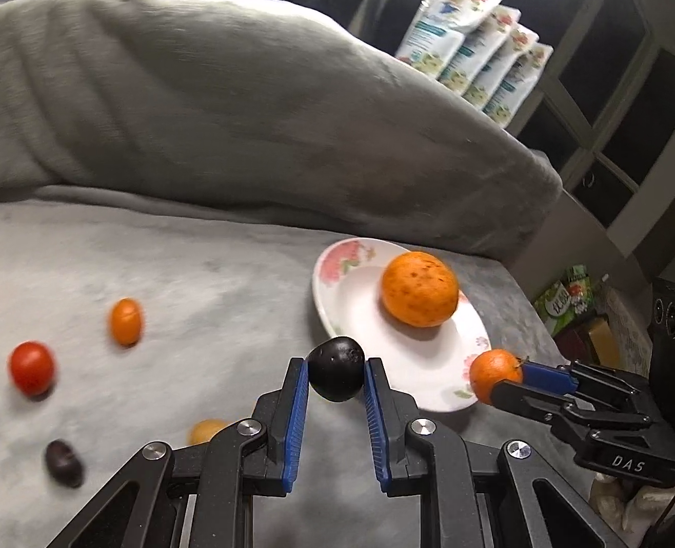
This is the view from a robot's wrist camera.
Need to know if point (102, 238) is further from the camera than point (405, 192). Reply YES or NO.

NO.

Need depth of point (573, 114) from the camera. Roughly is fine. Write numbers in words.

One hundred twenty centimetres.

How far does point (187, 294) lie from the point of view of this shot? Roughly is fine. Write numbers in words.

Twenty-one centimetres.

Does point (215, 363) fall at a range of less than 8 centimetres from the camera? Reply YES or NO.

NO.

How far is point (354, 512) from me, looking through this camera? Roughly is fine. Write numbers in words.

Fourteen centimetres.

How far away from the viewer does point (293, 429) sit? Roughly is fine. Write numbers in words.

Eight centimetres.

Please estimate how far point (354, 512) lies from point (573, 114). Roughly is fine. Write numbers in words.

One hundred ninety-six centimetres.

